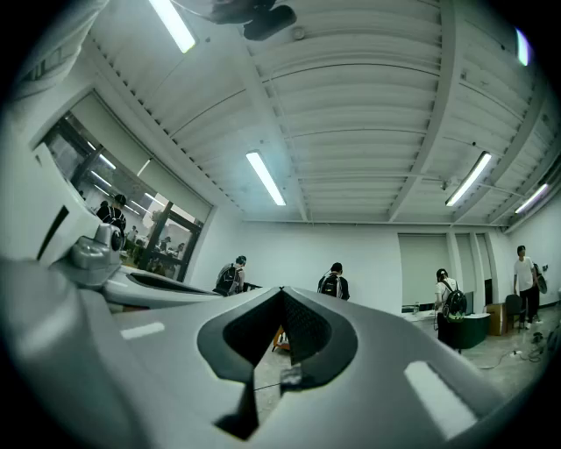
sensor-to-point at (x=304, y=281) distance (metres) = 2.59
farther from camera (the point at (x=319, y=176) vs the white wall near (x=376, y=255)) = white wall near (x=376, y=255)
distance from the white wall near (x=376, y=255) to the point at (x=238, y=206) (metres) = 3.50
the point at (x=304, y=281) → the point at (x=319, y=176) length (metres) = 2.04
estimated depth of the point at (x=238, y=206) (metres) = 3.49
